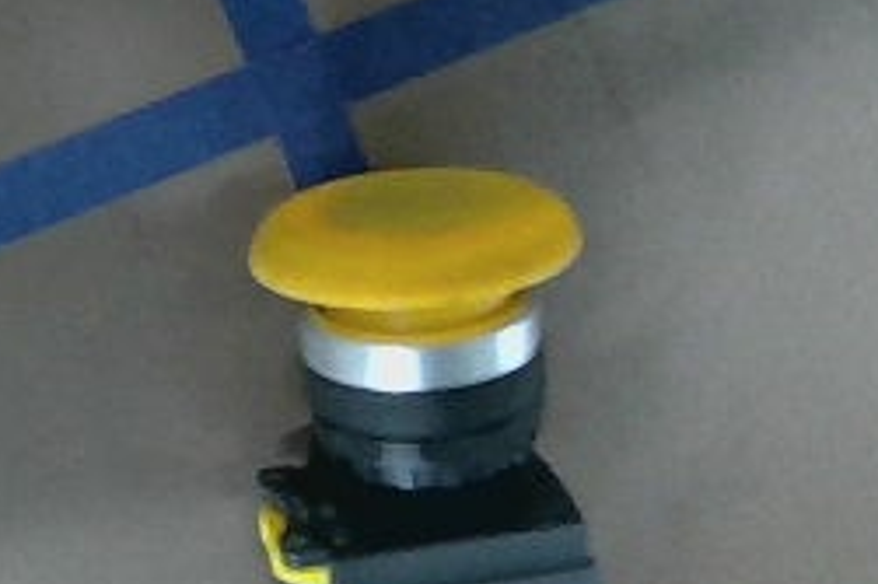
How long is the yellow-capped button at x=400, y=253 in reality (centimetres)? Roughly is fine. 4 cm
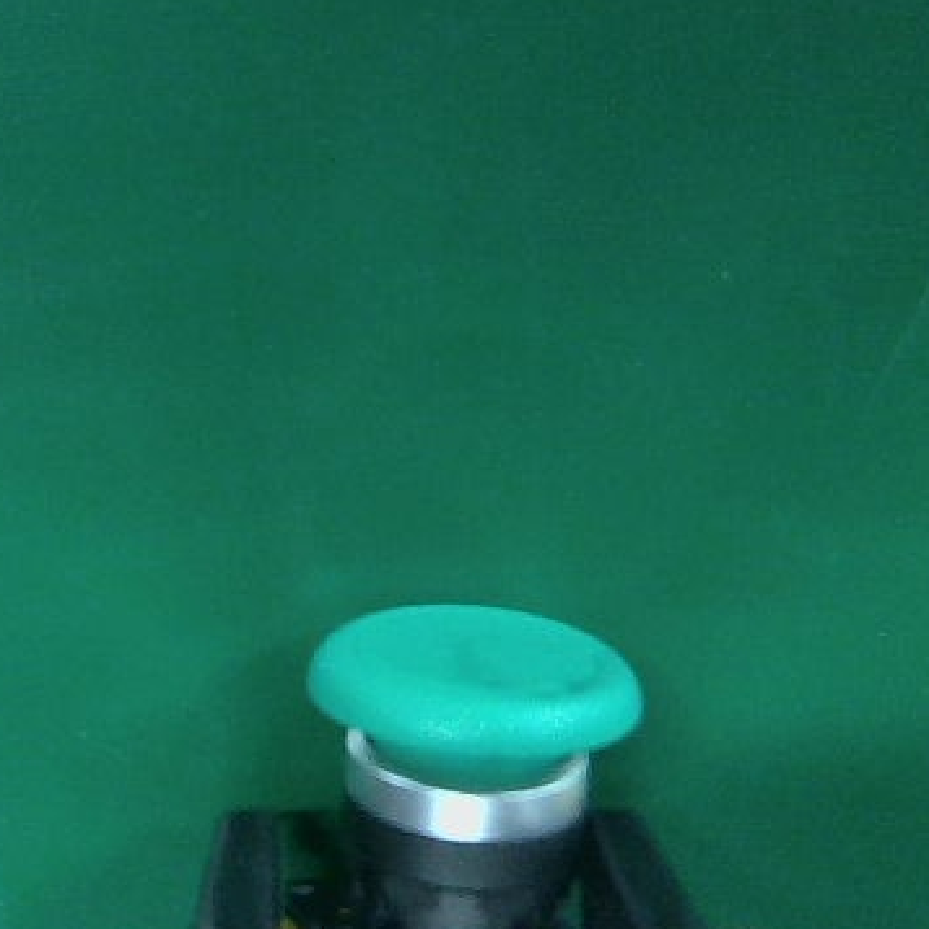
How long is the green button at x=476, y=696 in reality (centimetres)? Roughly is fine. 4 cm
